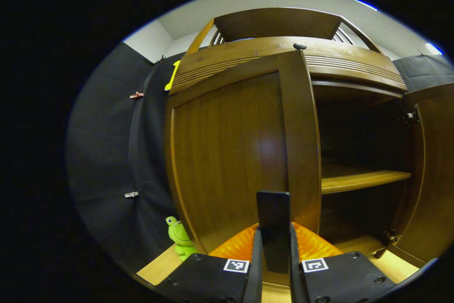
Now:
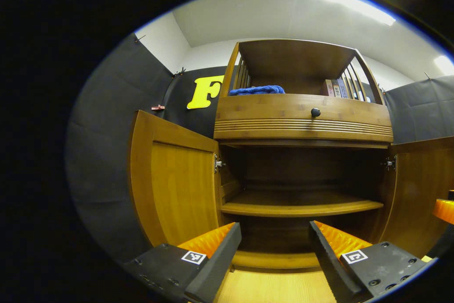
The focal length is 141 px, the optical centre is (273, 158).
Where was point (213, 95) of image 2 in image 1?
hidden
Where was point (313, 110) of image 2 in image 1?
[295, 45]
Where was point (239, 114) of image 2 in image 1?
[201, 63]
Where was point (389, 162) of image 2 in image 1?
[410, 114]
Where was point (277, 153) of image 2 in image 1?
hidden
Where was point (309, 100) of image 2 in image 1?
[290, 40]
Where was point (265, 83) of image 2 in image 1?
hidden
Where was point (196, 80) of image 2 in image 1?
[175, 63]
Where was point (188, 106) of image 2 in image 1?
[166, 87]
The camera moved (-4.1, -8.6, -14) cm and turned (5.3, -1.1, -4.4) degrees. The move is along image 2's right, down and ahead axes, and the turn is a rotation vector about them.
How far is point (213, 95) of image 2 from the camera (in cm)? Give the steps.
Same point in image 1: hidden, so can't triangulate
Depth by eye ≈ 81.9 cm
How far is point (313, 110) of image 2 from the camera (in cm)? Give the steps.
Same point in image 1: (295, 45)
Lens distortion: too large to triangulate
Depth by eye ≈ 34.6 cm
